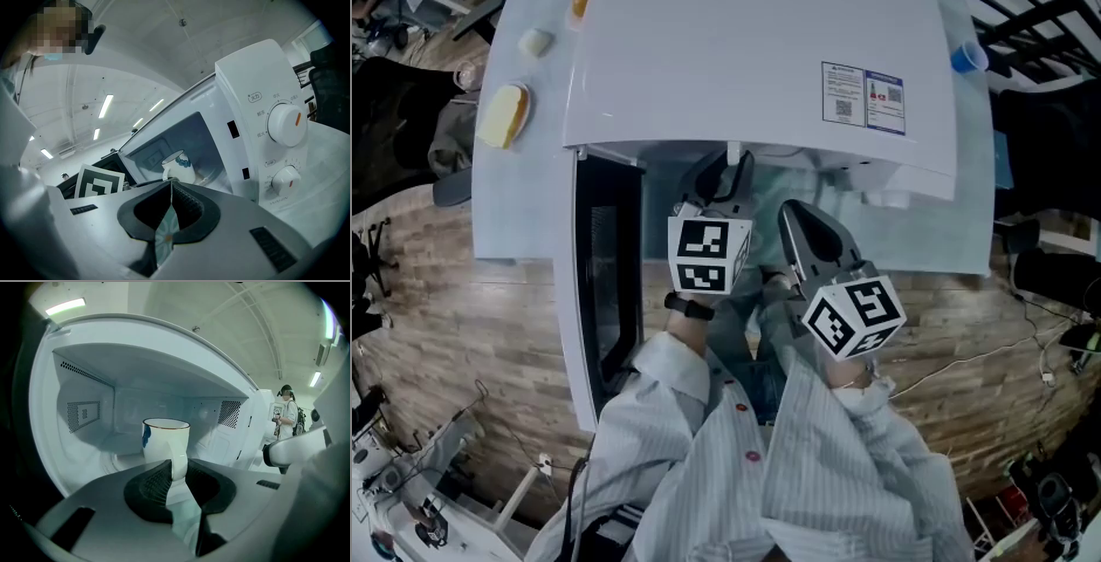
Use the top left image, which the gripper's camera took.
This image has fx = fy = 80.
Q: what is distance of the cup at (178, 167) to the camera
A: 0.198 m
Q: How far apart, point to point, are point (243, 130) and the cup at (178, 167)?
A: 0.156 m
Q: Going by depth from the camera, is point (243, 130) the nearer one relative to point (191, 74)?
A: Yes
